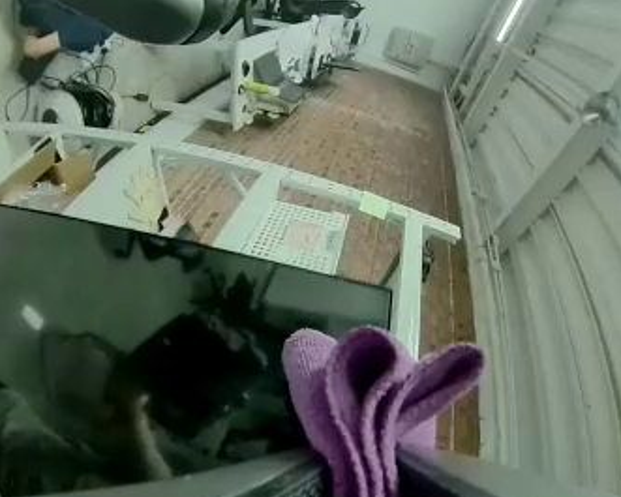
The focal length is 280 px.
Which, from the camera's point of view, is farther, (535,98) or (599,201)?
(535,98)

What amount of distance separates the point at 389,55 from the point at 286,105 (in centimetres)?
313.9

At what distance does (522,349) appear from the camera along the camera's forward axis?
128.5 cm

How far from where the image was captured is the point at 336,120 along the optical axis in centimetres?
268.6

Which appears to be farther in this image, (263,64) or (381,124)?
(381,124)

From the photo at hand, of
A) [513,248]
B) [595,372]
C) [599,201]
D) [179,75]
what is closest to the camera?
[595,372]

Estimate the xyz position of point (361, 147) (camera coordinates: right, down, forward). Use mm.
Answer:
(415, -887, 2424)

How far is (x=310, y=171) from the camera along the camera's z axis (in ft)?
6.73

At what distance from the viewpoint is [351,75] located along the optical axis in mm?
3776

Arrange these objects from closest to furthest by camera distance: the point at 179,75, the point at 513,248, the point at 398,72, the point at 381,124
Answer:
the point at 513,248 → the point at 179,75 → the point at 381,124 → the point at 398,72

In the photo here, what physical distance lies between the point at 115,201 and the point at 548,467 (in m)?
1.97

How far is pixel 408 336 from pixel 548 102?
2.51 m

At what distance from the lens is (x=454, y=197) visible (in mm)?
2190

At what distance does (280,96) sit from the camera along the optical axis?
78.10 inches

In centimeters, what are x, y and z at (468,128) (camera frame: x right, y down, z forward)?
(186.2, -157.0, 311.9)

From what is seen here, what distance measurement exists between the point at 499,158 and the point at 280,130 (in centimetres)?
202.3

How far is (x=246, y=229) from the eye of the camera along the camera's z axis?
2.220ft

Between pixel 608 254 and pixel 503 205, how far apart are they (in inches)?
44.16

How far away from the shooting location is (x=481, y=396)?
1065 millimetres

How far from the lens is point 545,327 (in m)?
1.18

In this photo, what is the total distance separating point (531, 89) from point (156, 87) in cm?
322.1

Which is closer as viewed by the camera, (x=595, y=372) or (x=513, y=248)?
(x=595, y=372)

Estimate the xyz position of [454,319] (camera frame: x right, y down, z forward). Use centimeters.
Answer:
(78.5, 37.3, 136.8)
